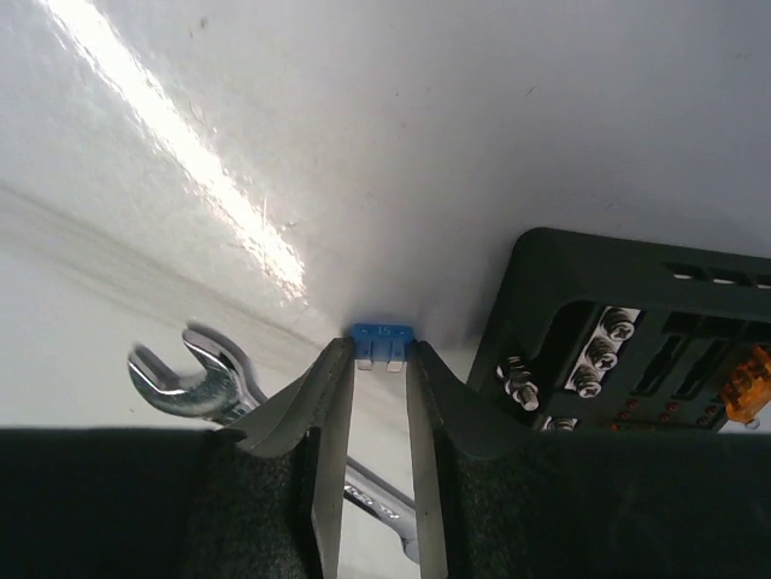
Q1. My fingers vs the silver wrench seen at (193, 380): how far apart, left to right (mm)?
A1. My estimate is 59 mm to the left.

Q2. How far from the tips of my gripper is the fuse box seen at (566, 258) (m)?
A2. About 0.065 m from the fuse box seen at (566, 258).

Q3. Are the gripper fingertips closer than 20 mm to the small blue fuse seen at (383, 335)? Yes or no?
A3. Yes

